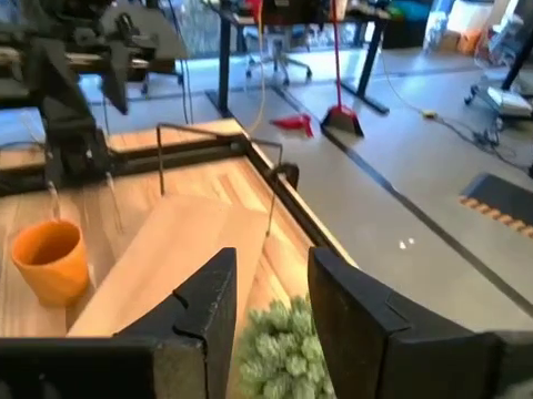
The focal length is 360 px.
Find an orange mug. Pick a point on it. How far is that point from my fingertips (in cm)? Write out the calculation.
Where the fingertips would meet: pixel (276, 261), depth ≈ 10.9 cm
Orange mug: pixel (48, 245), depth ≈ 50.1 cm
Ahead = object depth − fingertip depth = 50.1 − 10.9 = 39.2 cm
Right of the fingertips ≈ -28.1 cm
Down from the fingertips ≈ 4.6 cm
Straight-line distance = √(ahead² + right² + down²) = √(39.2² + (-28.1)² + 4.6²) = 48.5 cm
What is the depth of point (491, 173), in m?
2.444
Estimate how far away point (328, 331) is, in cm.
8.8
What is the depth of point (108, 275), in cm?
50.2
